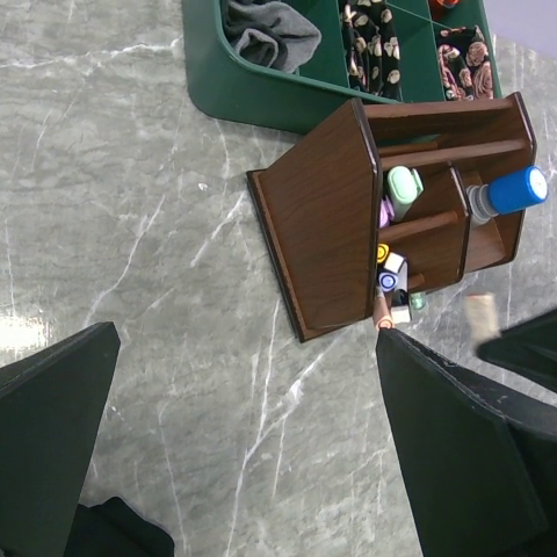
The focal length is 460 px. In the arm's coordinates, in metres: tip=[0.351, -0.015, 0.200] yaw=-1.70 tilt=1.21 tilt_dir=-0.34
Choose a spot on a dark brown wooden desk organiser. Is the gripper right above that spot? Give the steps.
Dark brown wooden desk organiser: pixel (316, 197)
Where the gripper would land: (127, 371)
Error right in the picture ≈ 0.101 m
Error up in the picture ≈ 0.118 m
Picture right, in the arm's axes = (cos(yaw), sin(yaw)) = (cos(-1.70), sin(-1.70)) = (-0.129, -0.992)
Picture up, in the arm's axes = (-sin(yaw), cos(yaw)) = (0.992, -0.129)
Move = error right × picture right + error up × picture up = 0.101 × (-0.129, -0.992) + 0.118 × (0.992, -0.129) = (0.104, -0.115) m
New position = tip + move = (0.351, -0.015) + (0.104, -0.115) = (0.455, -0.130) m
Length of the move = √(0.104² + (-0.115)²) = 0.155 m
Lined up (within 0.02 m)? 0.155 ≥ 0.02, so no
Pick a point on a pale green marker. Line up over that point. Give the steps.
Pale green marker: pixel (403, 180)
Where the gripper would land: (127, 371)
Error right in the picture ≈ 0.123 m
Error up in the picture ≈ 0.109 m
Picture right, in the arm's axes = (cos(yaw), sin(yaw)) = (cos(-1.70), sin(-1.70)) = (-0.129, -0.992)
Picture up, in the arm's axes = (-sin(yaw), cos(yaw)) = (0.992, -0.129)
Move = error right × picture right + error up × picture up = 0.123 × (-0.129, -0.992) + 0.109 × (0.992, -0.129) = (0.092, -0.136) m
New position = tip + move = (0.351, -0.015) + (0.092, -0.136) = (0.443, -0.151) m
Length of the move = √(0.092² + (-0.136)²) = 0.164 m
Lined up before the move (within 0.02 m)? 0.164 ≥ 0.02, so no
